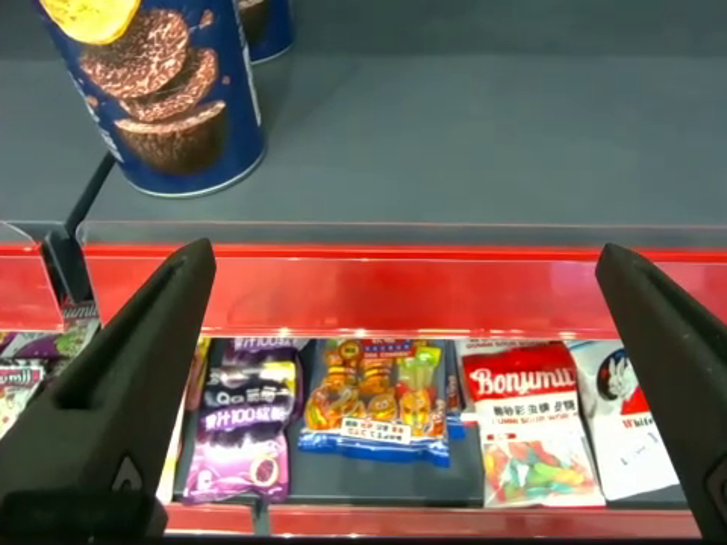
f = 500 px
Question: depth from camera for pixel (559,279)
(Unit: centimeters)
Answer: 19.0 centimeters

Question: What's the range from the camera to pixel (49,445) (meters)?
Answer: 0.068 meters

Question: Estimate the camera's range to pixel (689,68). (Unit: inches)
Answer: 10.5 inches

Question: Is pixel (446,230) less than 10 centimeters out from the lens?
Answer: Nope

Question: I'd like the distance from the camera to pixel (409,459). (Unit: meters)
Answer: 0.522 meters

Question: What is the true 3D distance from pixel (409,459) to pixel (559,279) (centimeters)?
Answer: 38.7 centimeters

